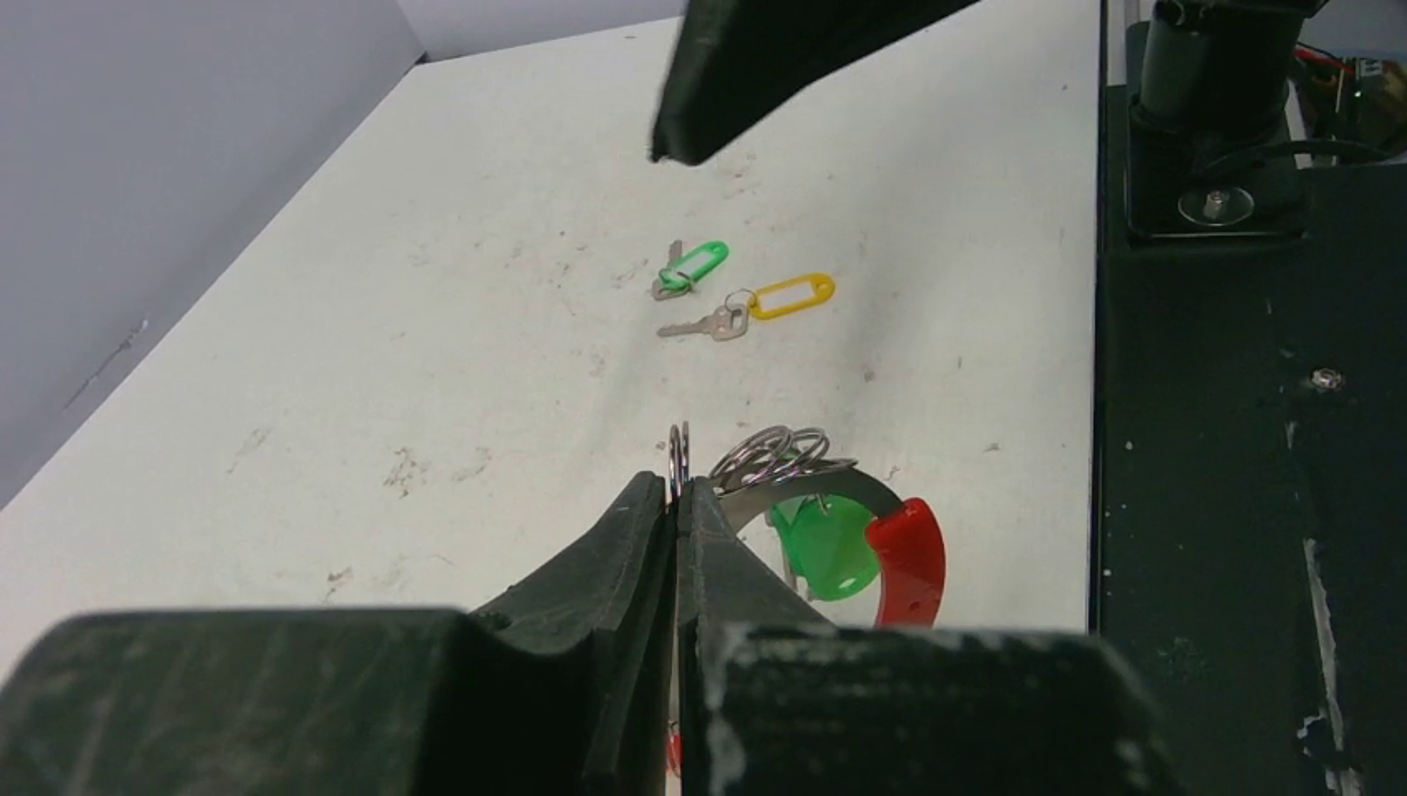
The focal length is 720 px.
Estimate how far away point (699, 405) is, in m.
0.374
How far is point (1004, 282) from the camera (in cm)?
36.1
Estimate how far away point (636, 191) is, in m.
0.516
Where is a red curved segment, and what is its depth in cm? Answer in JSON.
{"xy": [901, 534], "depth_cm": 17.7}
